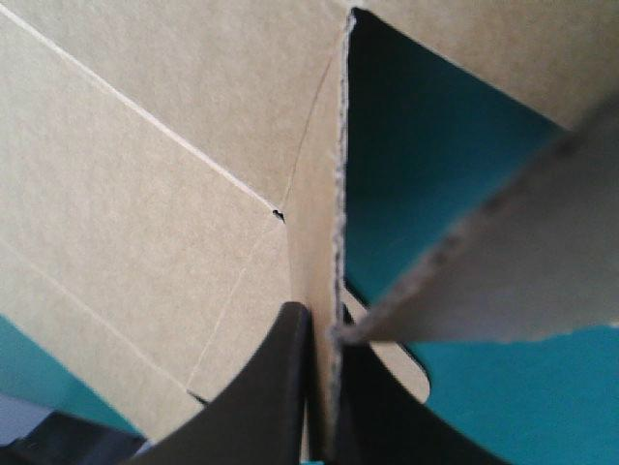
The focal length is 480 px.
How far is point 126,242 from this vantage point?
0.819 feet

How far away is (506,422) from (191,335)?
0.536 ft

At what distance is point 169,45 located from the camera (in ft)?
0.550

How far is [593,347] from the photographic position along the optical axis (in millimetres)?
153

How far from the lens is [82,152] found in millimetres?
226

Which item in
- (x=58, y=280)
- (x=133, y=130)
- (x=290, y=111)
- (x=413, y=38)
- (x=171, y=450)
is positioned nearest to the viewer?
(x=171, y=450)

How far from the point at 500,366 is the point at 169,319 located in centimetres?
17.5

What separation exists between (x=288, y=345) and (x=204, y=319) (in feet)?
0.551

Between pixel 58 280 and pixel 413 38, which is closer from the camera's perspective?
pixel 413 38

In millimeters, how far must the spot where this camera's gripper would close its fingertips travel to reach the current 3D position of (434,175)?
62

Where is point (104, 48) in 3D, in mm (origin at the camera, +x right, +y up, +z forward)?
(-77, 61, 183)

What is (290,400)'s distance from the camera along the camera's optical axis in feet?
0.250

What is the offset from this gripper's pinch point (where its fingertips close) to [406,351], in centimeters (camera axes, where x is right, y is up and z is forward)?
(3.9, -2.5, 7.3)

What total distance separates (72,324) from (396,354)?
9.76 inches

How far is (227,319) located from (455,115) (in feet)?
0.515

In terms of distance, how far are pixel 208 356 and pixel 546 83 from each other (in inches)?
8.71

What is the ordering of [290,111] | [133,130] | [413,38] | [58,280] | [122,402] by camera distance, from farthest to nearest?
1. [122,402]
2. [58,280]
3. [133,130]
4. [290,111]
5. [413,38]

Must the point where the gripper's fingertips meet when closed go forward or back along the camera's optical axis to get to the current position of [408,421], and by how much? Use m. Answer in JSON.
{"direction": "back", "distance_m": 0.052}

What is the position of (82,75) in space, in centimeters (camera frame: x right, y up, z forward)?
(-9.2, 5.5, 19.7)

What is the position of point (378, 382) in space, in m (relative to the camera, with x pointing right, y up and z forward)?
(0.012, -0.029, 0.082)

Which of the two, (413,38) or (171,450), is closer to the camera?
(171,450)

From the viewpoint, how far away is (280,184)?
177 mm

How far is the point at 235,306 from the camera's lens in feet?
0.760

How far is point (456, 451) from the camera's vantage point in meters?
0.062

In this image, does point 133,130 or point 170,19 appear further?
point 133,130

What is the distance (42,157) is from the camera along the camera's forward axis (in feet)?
0.803

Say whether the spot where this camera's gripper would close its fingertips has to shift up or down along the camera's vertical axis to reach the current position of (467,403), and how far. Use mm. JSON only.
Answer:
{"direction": "down", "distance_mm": 46}
